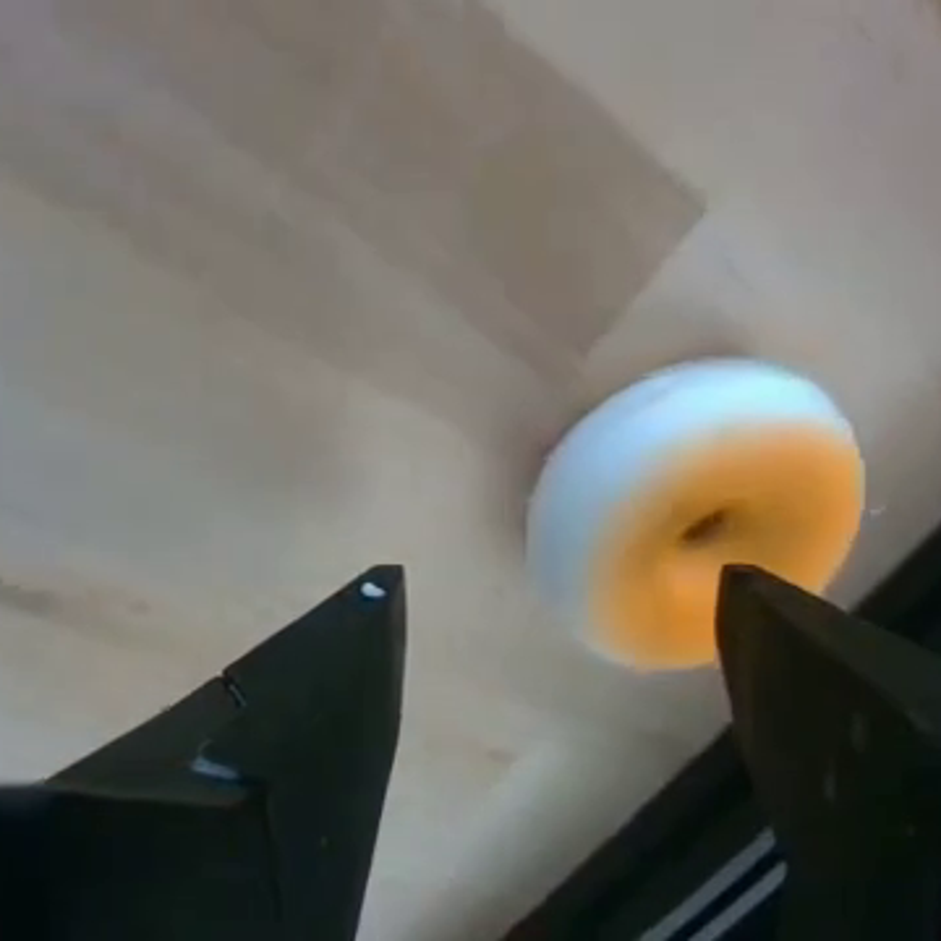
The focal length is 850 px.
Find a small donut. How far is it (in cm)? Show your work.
Pixel: (704, 474)
Opposite edges: (549, 603), (837, 413)
Size in the image = sqrt((837 - 549)^2 + (603 - 413)^2) = 345 px
True size: about 4.7 cm
Distance = focal length * true size / size in the image = 850 * 4.7 / 345 = 11.6 cm
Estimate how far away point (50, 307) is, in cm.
9.0
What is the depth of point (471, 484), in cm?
11.5
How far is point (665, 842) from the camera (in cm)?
16.2
